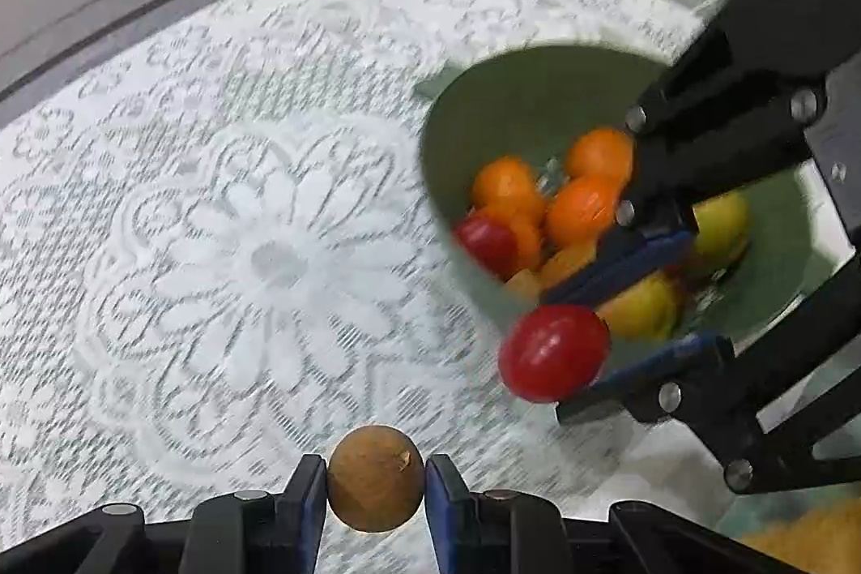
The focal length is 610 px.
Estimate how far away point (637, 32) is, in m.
0.44
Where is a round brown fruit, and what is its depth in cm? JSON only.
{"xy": [377, 489], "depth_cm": 14.7}
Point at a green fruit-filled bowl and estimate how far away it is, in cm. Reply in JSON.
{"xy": [509, 94], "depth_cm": 31.3}
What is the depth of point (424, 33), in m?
0.44
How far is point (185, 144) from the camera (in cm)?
39.6
